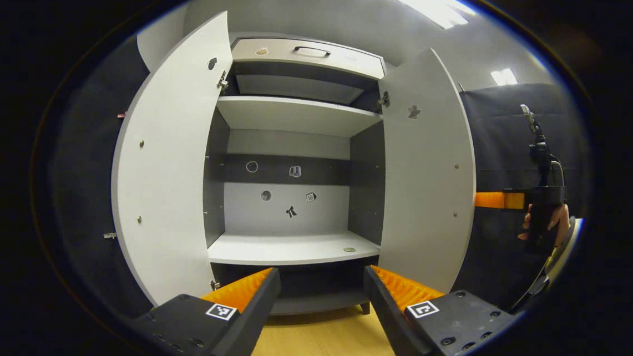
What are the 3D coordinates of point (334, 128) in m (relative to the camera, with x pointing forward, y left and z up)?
(0.643, -0.068, 0.211)

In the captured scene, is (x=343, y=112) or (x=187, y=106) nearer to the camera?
(x=187, y=106)

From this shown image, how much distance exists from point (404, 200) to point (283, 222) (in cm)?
44.5

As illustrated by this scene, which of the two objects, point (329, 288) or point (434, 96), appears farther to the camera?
point (329, 288)

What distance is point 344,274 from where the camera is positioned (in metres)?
0.617

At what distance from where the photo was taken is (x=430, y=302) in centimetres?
5.9

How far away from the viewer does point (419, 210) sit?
33.9 cm

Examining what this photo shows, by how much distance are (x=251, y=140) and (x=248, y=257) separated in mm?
474

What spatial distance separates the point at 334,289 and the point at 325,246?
0.213 meters

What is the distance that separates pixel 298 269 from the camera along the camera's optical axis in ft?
2.098

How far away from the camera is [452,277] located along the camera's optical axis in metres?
0.210

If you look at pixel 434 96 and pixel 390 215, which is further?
pixel 390 215

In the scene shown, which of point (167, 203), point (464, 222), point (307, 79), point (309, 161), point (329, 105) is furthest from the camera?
point (309, 161)

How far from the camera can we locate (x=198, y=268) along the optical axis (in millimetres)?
262

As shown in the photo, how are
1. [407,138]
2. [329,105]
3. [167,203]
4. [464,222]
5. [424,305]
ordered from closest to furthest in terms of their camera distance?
[424,305], [167,203], [464,222], [407,138], [329,105]

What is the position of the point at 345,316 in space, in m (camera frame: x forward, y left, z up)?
(0.462, -0.107, -0.583)

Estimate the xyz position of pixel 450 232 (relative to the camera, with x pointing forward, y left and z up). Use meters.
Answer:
(0.250, -0.252, -0.112)

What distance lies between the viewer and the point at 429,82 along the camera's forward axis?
29.1 cm

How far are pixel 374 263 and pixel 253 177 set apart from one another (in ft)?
1.762

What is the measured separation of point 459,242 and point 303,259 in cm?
35.1

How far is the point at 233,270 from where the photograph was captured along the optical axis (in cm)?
54.7

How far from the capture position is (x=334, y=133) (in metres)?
0.691

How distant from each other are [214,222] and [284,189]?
29.0cm
